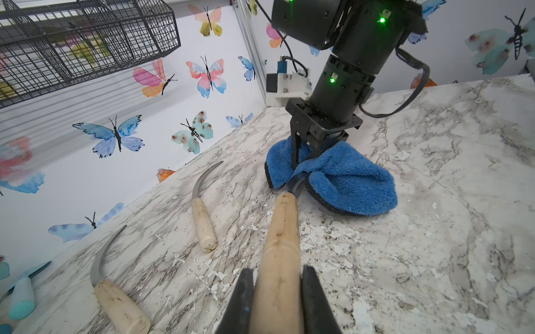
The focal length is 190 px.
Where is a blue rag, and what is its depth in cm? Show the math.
Position in the image: (347, 179)
Opposite edges: (269, 150), (397, 197)
Size in the image = sqrt((397 - 269)^2 + (197 - 150)^2) = 136 px
Physical size ≈ 18.9 cm
Depth = focal length * physical size / size in the image = 190 * 18.9 / 136 = 26.4 cm
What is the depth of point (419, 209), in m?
0.214
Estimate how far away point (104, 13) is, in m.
0.426
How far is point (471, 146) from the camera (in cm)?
26.1
